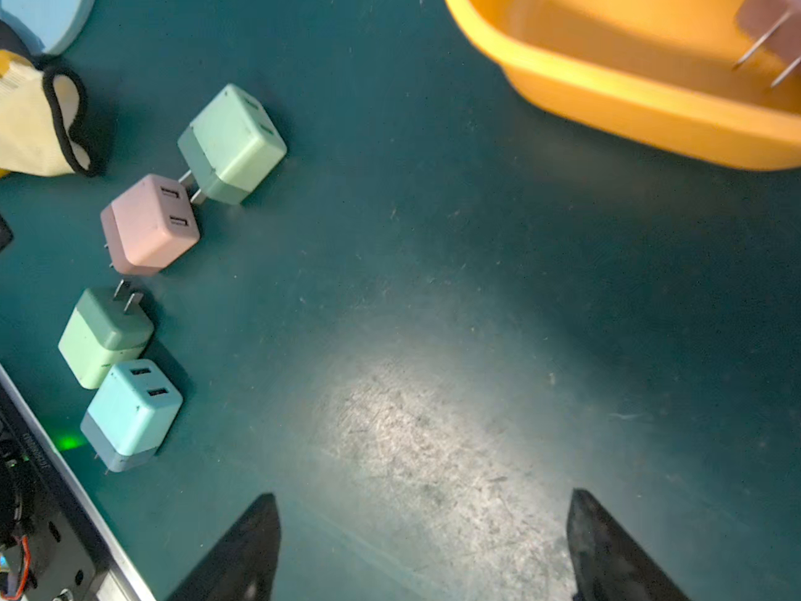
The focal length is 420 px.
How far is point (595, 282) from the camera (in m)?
0.177
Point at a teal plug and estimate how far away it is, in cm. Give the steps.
Position in the image: (133, 410)
Endpoints: (95, 395), (165, 435)
Size in the image = sqrt((165 - 95)**2 + (435 - 395)**2) = 81 px
True size ~ 4.7 cm
Depth = focal length * true size / size in the image = 420 * 4.7 / 81 = 24.4 cm
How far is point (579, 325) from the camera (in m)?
0.178
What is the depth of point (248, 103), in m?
0.226
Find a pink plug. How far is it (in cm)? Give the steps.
Position in the image: (150, 225)
Endpoints: (105, 238), (192, 211)
Size in the image = sqrt((192 - 105)**2 + (238 - 211)**2) = 91 px
True size ~ 5.2 cm
Depth = focal length * true size / size in the image = 420 * 5.2 / 91 = 24.0 cm
